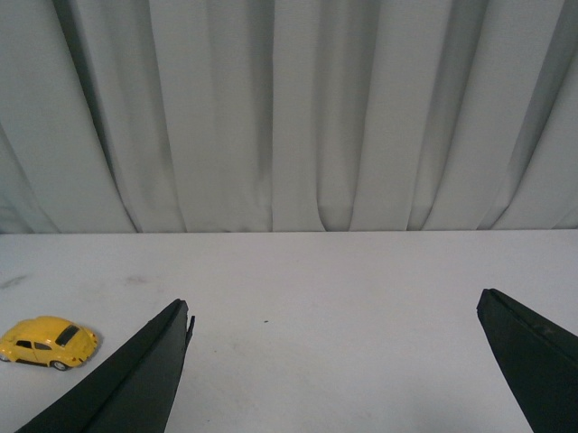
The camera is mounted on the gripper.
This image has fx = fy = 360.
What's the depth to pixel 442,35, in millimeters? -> Around 415 mm.
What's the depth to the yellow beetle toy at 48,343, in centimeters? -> Around 37.4 cm.
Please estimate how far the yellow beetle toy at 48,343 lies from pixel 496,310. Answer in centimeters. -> Around 42.9 cm.
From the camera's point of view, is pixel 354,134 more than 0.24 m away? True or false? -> True.
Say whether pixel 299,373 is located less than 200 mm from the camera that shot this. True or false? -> False.
